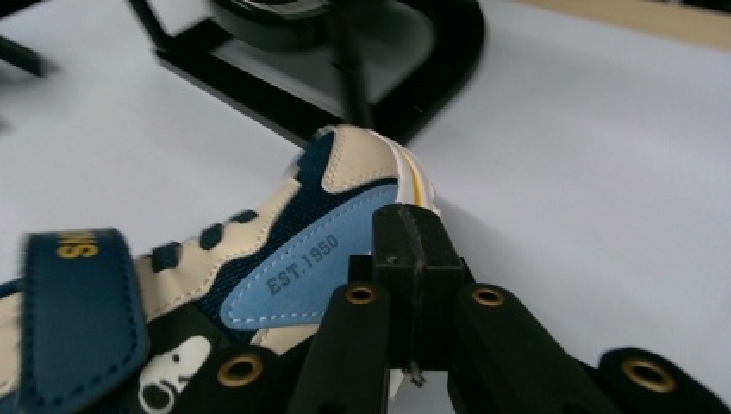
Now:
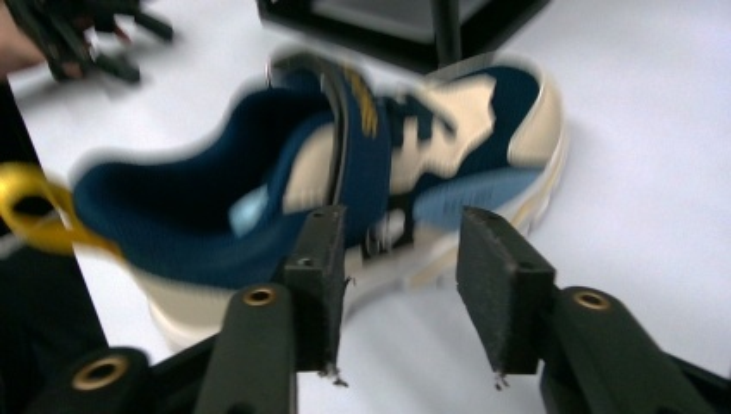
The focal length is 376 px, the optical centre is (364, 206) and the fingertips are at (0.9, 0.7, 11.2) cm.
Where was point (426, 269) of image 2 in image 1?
out of view
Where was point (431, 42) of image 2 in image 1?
[340, 117]
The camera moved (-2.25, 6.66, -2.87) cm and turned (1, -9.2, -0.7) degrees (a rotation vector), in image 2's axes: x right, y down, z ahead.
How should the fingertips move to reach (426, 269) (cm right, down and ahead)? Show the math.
In image 1: out of view, so can't triangulate
Depth: about 16.7 cm
Right of the camera = (x - centre x) * depth / focal length = (426 - 364) * 16.7 / 376 = 2.8 cm
Down from the camera = (y - centre y) * depth / focal length = (269 - 206) * 16.7 / 376 = 2.8 cm
Offset = (right, down, depth) - fingertips = (2.8, 2.8, 16.7) - (0.9, 0.7, 11.2) = (1.9, 2.1, 5.5) cm
Between the fingers? no
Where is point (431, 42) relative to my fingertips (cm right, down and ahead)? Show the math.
In image 1: (340, 117)
Lens distortion: small
With the camera's turn undone = (340, 117) rotated by (-1, 9.2, 0.7) degrees = (402, 124)
Shift in y = 124 - 42 = 82 px
Pixels from centre = 124 - 206 = -82 px
Depth = (focal length * move down - pixels from centre * move ahead) / shift = (376 * 6.66 - (-82) * (-2.87)) / 82 = (2504.16 - 235.34) / 82 = 2268.82 / 82 = 27.7 cm
Right of the camera = (x - centre x) * depth / focal length = (431 - 364) * 27.7 / 376 = 4.9 cm
Down from the camera = (y - centre y) * depth / focal length = (42 - 206) * 27.7 / 376 = -12.1 cm
Offset = (right, down, depth) - fingertips = (4.9, -12.1, 27.7) - (0.9, 0.7, 11.2) = (4.0, -12.8, 16.5) cm
Between the fingers? no
